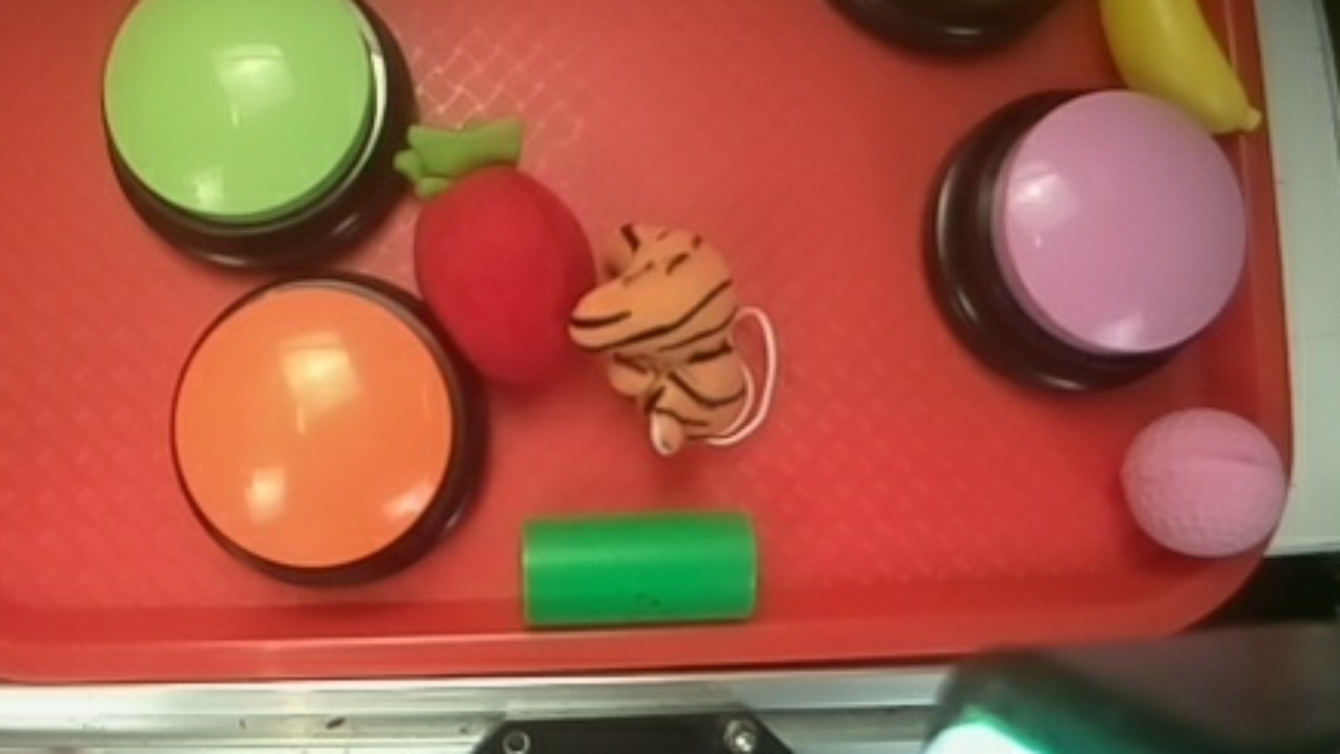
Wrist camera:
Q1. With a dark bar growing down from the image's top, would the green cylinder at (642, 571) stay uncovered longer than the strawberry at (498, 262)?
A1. yes

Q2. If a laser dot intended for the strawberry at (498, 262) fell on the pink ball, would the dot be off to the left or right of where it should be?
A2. right

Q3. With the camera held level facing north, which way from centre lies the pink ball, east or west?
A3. east

